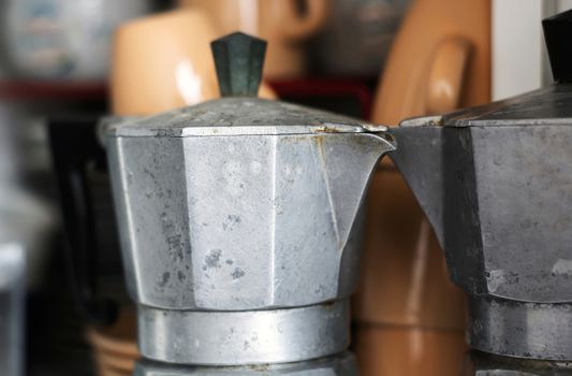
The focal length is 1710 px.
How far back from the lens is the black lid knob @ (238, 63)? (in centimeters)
approximately 61 cm
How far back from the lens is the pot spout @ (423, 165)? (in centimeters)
approximately 58 cm
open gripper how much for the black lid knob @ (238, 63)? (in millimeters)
approximately 17 mm
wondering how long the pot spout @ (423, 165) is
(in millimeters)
approximately 44 mm
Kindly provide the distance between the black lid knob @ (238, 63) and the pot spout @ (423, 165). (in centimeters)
approximately 8 cm
